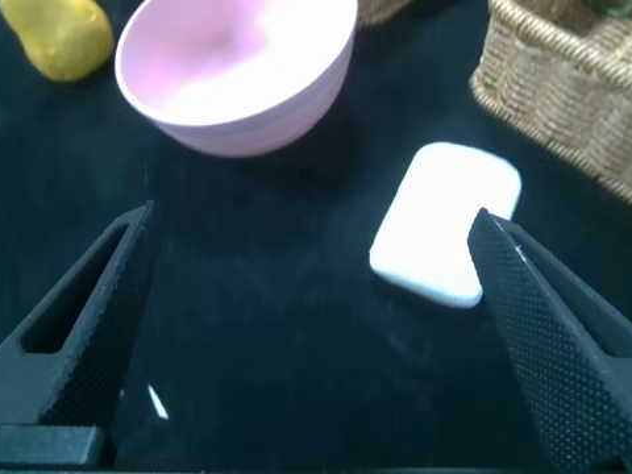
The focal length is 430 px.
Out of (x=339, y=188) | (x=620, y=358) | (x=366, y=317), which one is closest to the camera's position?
(x=620, y=358)

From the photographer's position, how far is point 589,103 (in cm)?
22.1

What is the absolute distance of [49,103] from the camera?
0.353m

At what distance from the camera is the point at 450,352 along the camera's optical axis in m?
0.223

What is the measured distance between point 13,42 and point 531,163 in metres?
0.468

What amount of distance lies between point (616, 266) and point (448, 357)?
98mm

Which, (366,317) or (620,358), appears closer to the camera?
(620,358)

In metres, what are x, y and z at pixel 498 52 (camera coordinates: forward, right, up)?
(0.254, 0.104, 0.106)

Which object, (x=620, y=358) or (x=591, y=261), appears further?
(x=591, y=261)

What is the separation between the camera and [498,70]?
0.860 ft

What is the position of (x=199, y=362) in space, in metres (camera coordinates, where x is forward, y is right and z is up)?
(0.239, -0.067, -0.072)

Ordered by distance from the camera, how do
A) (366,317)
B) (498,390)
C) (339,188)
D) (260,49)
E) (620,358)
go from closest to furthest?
(620,358) → (498,390) → (366,317) → (339,188) → (260,49)

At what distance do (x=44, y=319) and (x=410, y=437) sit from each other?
18.0 centimetres

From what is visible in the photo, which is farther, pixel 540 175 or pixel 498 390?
pixel 540 175

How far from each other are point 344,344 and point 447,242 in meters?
0.076

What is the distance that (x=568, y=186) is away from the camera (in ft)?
0.823

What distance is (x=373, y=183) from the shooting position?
0.890ft

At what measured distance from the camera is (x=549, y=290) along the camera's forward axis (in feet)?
0.317

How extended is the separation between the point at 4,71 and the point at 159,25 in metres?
0.216

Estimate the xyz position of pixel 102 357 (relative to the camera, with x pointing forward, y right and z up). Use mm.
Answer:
(83, -44, -24)

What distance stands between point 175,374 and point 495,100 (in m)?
0.254

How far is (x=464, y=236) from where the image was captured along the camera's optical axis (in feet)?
0.744

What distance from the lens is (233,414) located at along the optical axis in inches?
8.83
